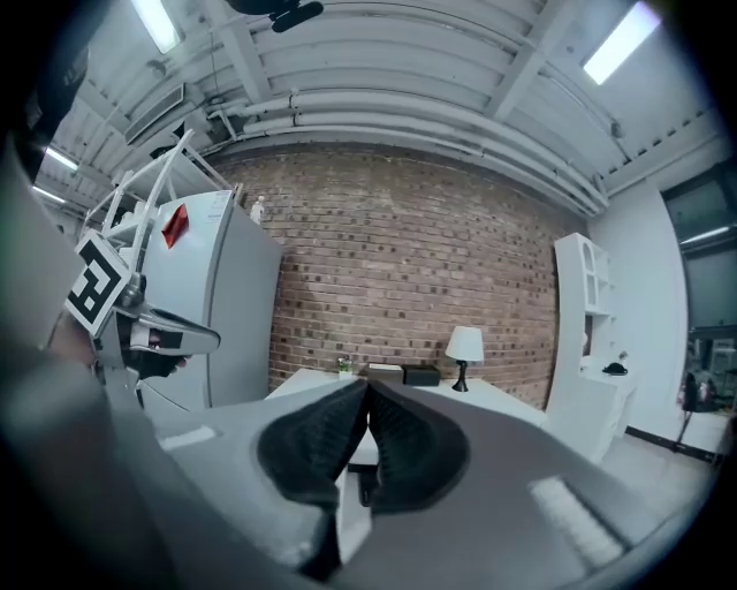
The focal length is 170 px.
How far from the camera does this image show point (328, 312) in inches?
42.35

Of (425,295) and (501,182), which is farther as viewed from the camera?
(501,182)

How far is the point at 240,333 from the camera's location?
682mm

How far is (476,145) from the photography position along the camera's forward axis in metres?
1.09

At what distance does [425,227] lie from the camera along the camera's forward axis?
115.9 centimetres

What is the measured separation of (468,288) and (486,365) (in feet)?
1.91

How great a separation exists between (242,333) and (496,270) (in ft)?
5.47

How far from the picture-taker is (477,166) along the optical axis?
1258mm

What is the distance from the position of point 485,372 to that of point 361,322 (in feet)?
3.20

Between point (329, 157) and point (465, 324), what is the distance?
1.67 metres

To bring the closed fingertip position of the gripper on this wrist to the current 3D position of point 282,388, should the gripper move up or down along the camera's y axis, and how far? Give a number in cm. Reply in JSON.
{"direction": "down", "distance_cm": 39.5}

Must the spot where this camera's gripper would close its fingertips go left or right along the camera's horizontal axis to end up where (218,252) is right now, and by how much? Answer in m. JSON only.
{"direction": "left", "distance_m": 0.532}

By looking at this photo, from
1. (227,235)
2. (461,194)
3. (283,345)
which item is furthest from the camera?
(461,194)

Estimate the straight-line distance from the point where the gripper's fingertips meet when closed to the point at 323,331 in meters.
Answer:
1.01

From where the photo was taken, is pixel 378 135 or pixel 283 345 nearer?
pixel 283 345

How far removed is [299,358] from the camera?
3.411ft

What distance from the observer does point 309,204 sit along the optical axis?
3.784 ft

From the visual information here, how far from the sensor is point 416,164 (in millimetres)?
1225

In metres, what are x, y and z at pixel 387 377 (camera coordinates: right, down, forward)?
(0.107, 0.461, 0.911)

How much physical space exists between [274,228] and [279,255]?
28.7cm

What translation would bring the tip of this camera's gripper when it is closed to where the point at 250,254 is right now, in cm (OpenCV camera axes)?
(-53.9, -24.0, 60.4)

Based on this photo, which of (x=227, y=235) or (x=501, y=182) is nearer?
(x=227, y=235)

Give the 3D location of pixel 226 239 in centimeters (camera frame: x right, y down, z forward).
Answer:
(-53.3, -20.8, 53.2)

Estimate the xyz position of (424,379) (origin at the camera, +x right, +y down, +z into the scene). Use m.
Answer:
(0.321, 0.488, 0.915)

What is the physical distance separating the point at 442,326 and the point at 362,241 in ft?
2.55

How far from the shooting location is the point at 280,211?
1144 millimetres

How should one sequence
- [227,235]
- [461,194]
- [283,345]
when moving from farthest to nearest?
[461,194], [283,345], [227,235]
